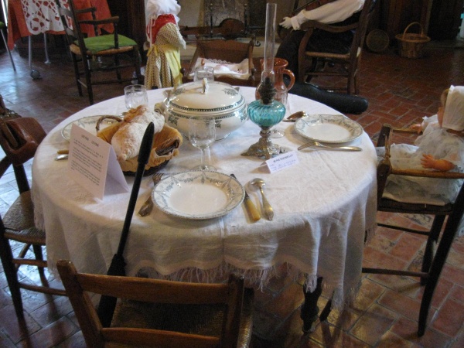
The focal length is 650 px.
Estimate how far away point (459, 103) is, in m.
2.15
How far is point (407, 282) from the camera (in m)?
2.63
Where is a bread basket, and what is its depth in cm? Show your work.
Location: (158, 150)
Edges: (97, 135), (177, 154)
Span in pixels = √((177 - 97)² + (154 - 135)²) = 82 px
Real span ≈ 25.3 cm
Depth = focal length · real span / span in pixels = 650 · 25.3 / 82 = 200.5 cm
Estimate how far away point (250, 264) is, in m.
1.78
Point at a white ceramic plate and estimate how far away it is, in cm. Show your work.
Location: (198, 195)
Edges: (151, 196), (244, 193)
Span in pixels = √((244 - 151)² + (196 - 193)²) = 93 px
Real span ≈ 26.8 cm
Depth = focal length · real span / span in pixels = 650 · 26.8 / 93 = 187.3 cm
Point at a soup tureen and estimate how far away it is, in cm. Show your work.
Location: (206, 107)
Edges: (164, 104), (246, 109)
Span in pixels = √((246 - 164)² + (109 - 104)²) = 82 px
Real span ≈ 26.5 cm
Depth = focal length · real span / span in pixels = 650 · 26.5 / 82 = 210.1 cm
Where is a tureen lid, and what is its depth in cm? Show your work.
Location: (206, 98)
Edges: (168, 99), (243, 98)
Span in pixels = √((243 - 168)² + (99 - 98)²) = 75 px
Real span ≈ 24.2 cm
Depth = focal length · real span / span in pixels = 650 · 24.2 / 75 = 209.7 cm
